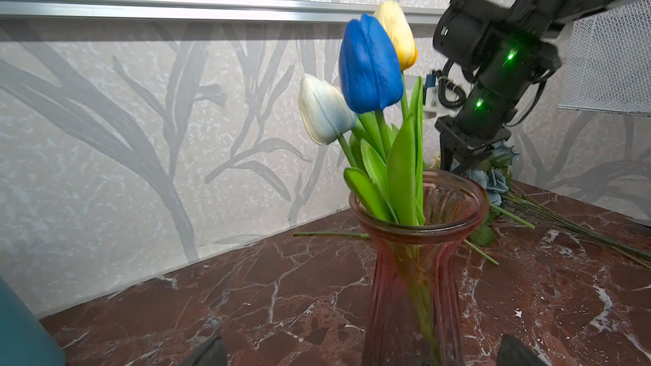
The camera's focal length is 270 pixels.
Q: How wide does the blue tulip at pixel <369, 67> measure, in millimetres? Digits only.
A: 29
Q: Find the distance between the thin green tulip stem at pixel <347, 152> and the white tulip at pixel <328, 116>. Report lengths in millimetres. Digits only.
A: 29
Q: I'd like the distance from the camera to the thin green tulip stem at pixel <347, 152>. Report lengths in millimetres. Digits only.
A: 198
